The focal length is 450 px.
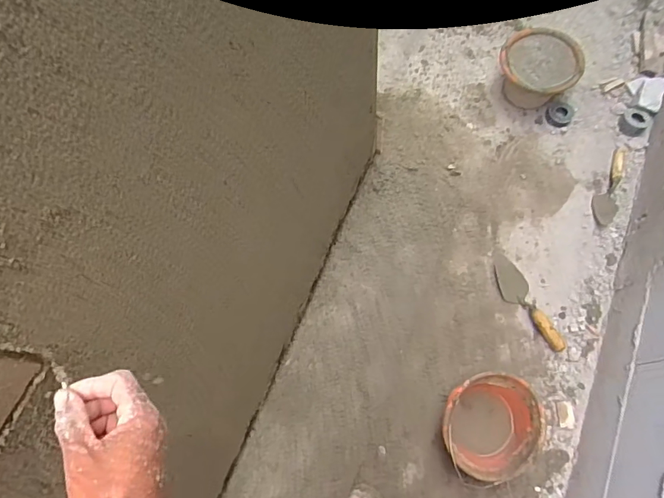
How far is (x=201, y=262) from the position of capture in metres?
0.580

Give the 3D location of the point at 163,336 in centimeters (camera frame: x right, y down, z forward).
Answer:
(-20.6, 10.7, 55.1)

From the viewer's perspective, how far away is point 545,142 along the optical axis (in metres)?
1.522

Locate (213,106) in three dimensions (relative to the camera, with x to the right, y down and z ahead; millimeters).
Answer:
(-127, -153, 483)

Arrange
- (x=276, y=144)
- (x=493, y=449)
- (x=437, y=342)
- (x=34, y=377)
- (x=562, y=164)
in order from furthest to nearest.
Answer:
(x=562, y=164)
(x=437, y=342)
(x=493, y=449)
(x=276, y=144)
(x=34, y=377)

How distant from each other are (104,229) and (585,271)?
1338 mm

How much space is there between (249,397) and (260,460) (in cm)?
20.0

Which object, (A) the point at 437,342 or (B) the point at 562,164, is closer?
(A) the point at 437,342

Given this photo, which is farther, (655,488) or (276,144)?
(655,488)

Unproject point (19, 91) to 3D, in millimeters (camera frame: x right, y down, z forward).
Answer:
(-191, -96, 276)

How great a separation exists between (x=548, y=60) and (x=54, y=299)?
1.558 metres

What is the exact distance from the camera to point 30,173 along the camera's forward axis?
30.2 cm

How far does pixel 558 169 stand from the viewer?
1.482 metres

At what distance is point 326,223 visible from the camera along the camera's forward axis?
3.990ft

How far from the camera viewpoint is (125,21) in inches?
13.10

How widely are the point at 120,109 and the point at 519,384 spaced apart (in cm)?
109.7

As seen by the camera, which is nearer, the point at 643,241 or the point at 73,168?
the point at 73,168

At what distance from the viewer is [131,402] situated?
366 millimetres

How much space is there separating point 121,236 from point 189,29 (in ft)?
0.644

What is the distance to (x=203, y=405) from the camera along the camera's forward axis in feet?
3.397

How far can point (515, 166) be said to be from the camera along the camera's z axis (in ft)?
4.943

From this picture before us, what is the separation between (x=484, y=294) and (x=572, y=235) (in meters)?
0.333

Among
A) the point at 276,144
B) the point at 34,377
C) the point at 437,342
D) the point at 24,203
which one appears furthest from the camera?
the point at 437,342
